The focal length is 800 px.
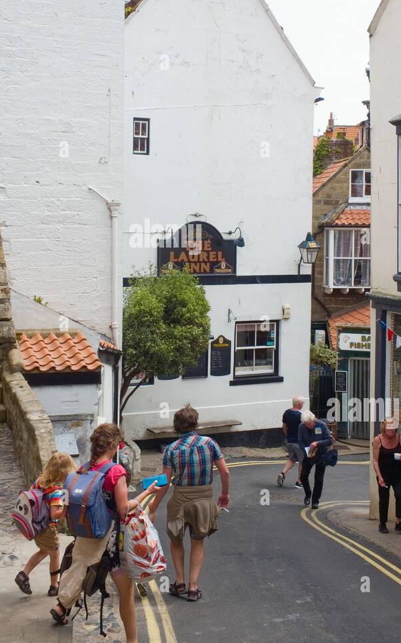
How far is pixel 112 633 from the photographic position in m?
6.11

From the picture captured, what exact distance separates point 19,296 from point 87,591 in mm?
7797

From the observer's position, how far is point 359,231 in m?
25.4

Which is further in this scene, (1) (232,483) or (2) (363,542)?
(1) (232,483)

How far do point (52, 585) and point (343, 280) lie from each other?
66.3 feet

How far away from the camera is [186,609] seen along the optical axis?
7.35 metres

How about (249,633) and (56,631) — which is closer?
(56,631)

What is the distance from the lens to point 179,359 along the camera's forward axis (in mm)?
16664

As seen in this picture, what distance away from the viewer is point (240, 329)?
785 inches

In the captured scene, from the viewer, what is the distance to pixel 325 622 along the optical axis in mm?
7317

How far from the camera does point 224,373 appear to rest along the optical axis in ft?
64.6

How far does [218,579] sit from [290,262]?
40.9 ft

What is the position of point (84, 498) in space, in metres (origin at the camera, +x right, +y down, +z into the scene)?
(-0.77, 1.17, 5.37)

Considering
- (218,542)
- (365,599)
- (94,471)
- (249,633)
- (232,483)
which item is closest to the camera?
(94,471)

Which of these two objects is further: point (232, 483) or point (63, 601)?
point (232, 483)

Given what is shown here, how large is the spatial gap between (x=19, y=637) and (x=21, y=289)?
8700 mm

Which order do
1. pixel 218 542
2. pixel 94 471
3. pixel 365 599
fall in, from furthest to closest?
pixel 218 542 > pixel 365 599 > pixel 94 471

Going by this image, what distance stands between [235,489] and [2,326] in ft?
22.7

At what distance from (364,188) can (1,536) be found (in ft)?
69.1

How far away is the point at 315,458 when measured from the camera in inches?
517

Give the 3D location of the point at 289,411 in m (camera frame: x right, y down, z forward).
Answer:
(1.71, 1.73, 15.68)

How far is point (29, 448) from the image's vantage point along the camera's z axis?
824 centimetres

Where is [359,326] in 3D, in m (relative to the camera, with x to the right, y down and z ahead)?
(4.77, 0.13, 24.40)
